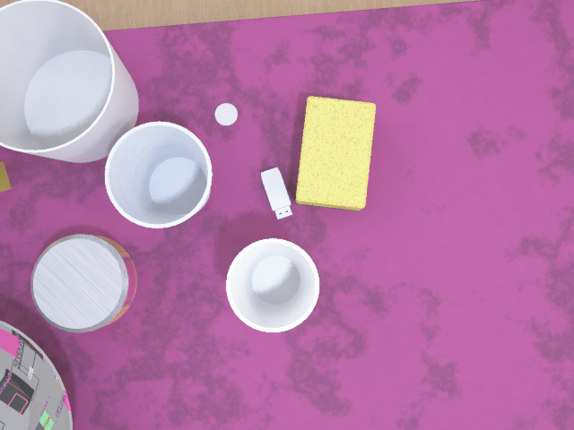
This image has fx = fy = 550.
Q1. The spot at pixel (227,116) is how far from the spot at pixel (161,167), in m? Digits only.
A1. 0.077

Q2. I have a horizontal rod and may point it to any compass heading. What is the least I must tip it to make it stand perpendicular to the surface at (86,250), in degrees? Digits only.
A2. 90

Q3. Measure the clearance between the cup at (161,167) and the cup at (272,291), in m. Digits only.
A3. 0.047

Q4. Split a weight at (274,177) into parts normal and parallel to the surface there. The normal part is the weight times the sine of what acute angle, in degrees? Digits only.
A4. 89

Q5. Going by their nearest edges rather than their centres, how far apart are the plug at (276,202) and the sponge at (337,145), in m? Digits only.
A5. 0.005

